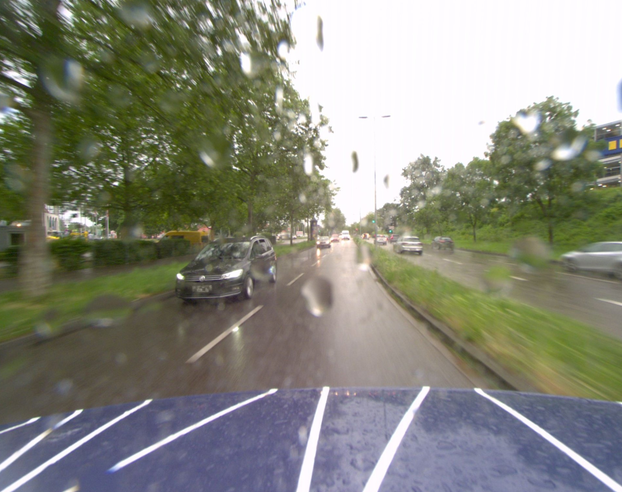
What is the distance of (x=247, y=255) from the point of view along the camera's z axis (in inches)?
360

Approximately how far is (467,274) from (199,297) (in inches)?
417

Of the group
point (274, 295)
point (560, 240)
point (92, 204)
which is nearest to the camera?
point (274, 295)

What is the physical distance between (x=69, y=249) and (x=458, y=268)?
65.2ft

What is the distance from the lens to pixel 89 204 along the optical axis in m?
23.5

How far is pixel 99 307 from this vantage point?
6969 millimetres

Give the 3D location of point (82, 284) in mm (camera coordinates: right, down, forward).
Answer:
(-8819, 1459, 12030)

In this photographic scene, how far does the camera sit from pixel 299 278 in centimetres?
1185

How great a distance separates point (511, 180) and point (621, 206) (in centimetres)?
1180

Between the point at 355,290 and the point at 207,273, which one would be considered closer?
the point at 207,273

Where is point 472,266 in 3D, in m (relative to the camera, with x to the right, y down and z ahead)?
(8.65, 1.08, 15.37)

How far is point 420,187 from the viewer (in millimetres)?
70519

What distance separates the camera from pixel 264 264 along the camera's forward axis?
31.2 ft

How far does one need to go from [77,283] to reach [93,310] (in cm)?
773

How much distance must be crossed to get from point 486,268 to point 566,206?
1154 cm

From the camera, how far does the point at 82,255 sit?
654 inches

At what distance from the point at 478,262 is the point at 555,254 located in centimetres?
702

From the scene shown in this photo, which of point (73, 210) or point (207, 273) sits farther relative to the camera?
point (73, 210)

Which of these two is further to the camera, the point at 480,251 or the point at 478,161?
the point at 478,161

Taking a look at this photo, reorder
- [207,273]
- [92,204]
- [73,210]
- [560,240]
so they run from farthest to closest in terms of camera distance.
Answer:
1. [560,240]
2. [92,204]
3. [73,210]
4. [207,273]

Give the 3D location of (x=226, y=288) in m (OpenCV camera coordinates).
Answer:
(-1.96, 1.01, 7.16)

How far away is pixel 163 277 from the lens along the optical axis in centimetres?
1110

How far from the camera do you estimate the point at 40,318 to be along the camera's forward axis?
21.4ft
